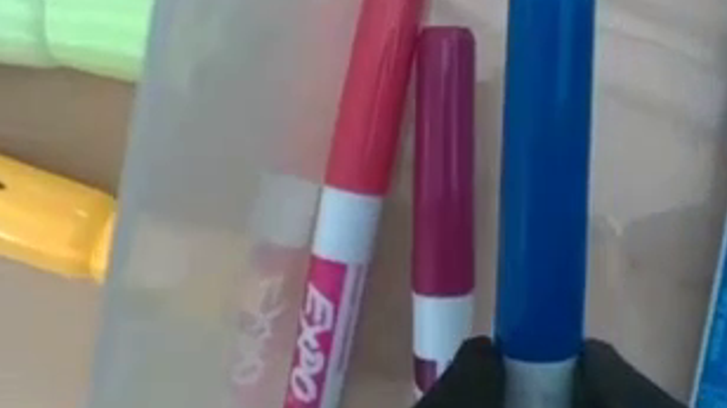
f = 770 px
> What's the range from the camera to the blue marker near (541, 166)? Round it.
10 cm.
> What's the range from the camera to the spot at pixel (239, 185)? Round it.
15 cm.
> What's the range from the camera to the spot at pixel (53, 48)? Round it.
14 cm.
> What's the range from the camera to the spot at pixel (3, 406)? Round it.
16 cm.
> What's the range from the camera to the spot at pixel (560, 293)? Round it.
10 cm.
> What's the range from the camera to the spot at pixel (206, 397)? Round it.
15 cm.
